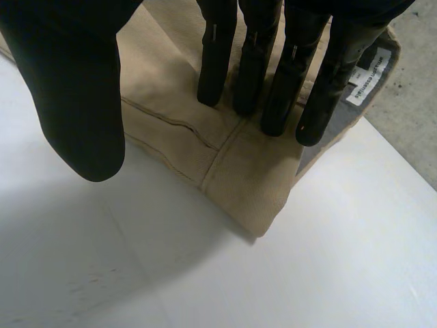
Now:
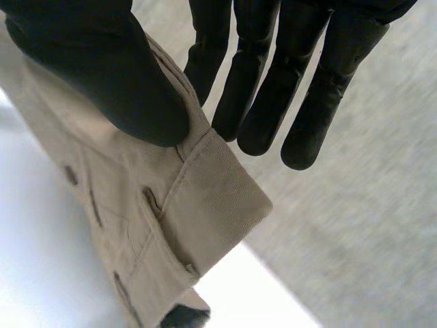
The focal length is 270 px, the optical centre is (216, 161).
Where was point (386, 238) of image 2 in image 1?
out of view
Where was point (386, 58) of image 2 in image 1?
out of view
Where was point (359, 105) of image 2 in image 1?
out of view
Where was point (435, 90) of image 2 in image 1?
out of view
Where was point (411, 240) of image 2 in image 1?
out of view
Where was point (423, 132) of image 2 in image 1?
out of view
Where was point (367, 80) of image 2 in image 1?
out of view
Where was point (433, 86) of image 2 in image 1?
out of view
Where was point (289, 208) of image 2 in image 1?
out of view
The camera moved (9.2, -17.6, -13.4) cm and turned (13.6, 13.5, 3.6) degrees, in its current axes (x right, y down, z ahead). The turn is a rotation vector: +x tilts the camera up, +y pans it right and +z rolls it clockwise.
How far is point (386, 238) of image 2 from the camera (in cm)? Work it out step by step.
In image 1: out of view, so can't triangulate
Depth by eye ≈ 57.4 cm
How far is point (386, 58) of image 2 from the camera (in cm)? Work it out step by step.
In image 1: out of view, so can't triangulate
Depth by eye ≈ 56.7 cm
